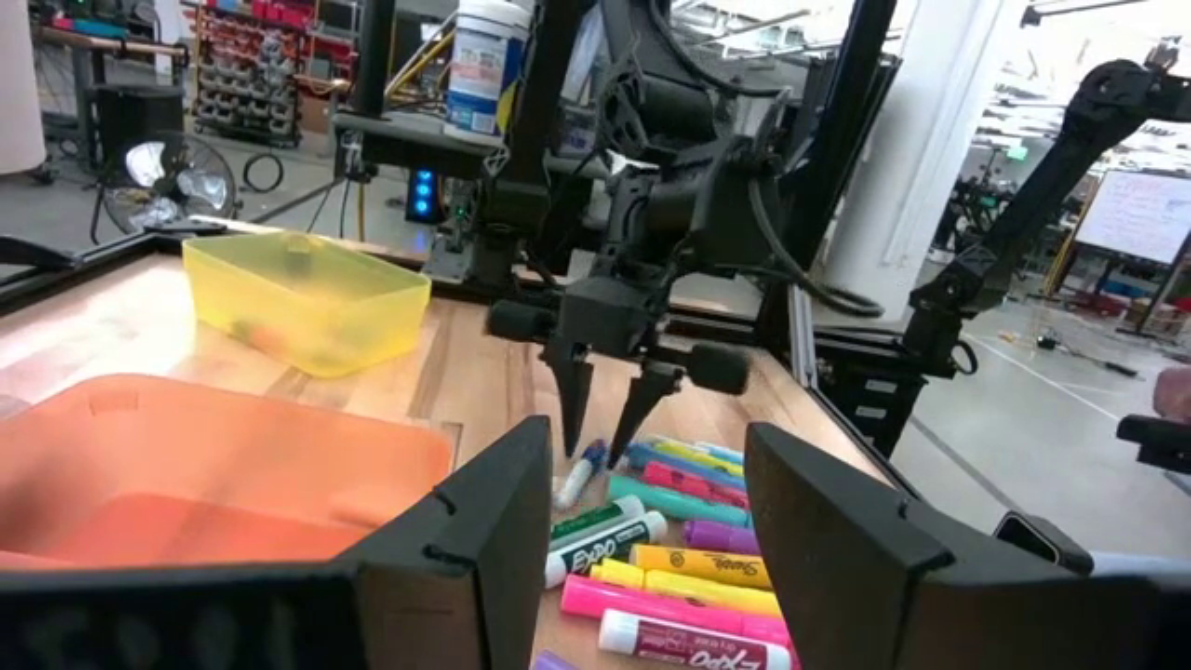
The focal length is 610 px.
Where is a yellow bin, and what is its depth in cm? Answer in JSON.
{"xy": [324, 306], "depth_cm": 45.9}
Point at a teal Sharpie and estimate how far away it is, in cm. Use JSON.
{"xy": [680, 505], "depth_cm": 39.7}
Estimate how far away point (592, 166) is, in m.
1.007
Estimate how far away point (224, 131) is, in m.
4.279
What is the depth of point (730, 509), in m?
0.398
